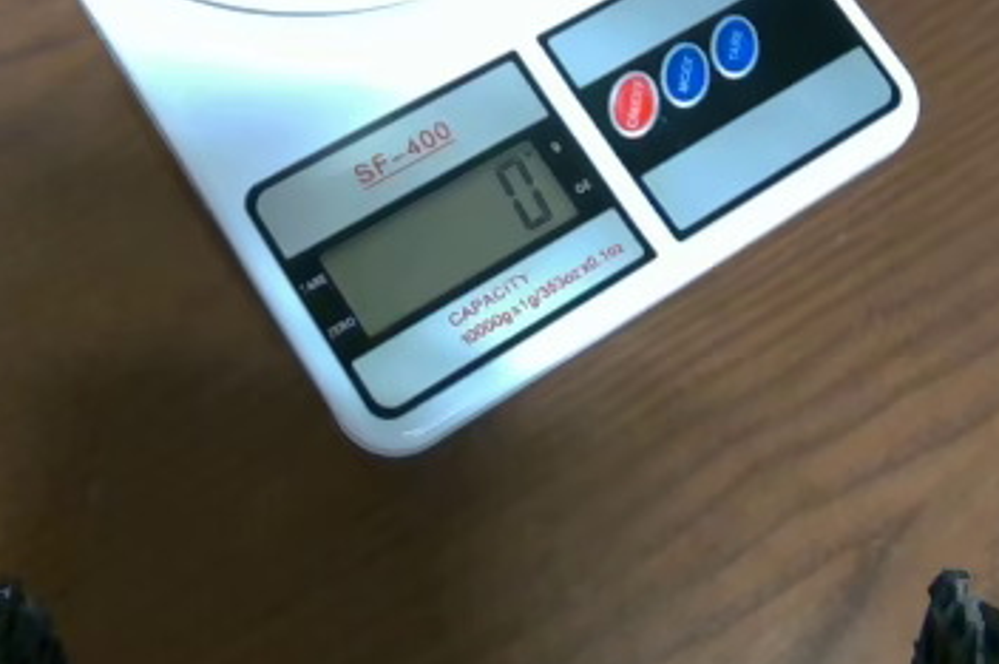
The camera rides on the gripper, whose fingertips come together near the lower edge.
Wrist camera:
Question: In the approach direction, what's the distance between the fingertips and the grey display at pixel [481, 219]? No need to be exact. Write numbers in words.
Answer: four inches

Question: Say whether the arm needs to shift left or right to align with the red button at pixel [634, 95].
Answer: right

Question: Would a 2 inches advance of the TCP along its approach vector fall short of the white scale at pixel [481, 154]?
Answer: yes

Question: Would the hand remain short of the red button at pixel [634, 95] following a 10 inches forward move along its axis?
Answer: no

